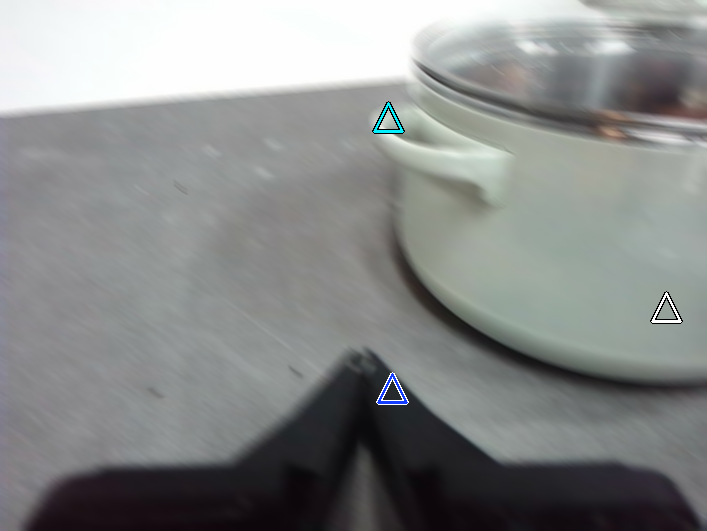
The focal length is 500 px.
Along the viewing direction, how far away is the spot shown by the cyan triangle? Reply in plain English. Roughly 24.3 cm from the viewpoint.
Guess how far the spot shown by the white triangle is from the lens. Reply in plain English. 20.8 cm.
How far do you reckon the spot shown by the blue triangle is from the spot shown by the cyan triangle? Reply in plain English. That's roughly 16.8 cm.
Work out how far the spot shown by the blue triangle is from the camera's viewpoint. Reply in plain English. Looks like 10.8 cm.
